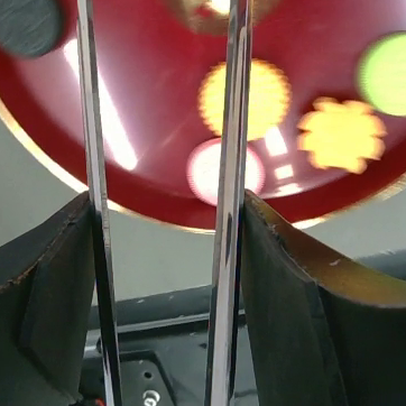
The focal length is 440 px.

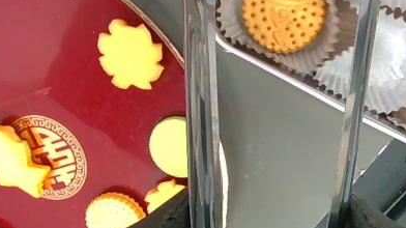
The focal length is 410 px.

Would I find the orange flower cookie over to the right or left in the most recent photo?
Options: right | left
left
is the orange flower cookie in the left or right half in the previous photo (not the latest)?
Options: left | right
right
